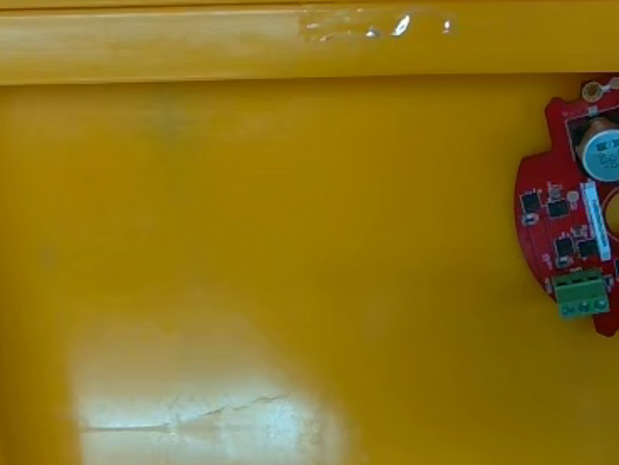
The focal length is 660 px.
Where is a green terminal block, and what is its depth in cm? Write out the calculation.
Pixel: (587, 292)
Edge pixels: (555, 299), (605, 289)
Size in pixels = √((605 − 555)² + (299 − 289)²) = 51 px
Physical size ≈ 1.6 cm
Depth = focal length × physical size ÷ size in pixels = 660 × 1.6 ÷ 51 = 20.7 cm
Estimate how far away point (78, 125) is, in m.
0.20
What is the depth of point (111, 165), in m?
0.21
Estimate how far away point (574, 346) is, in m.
0.23
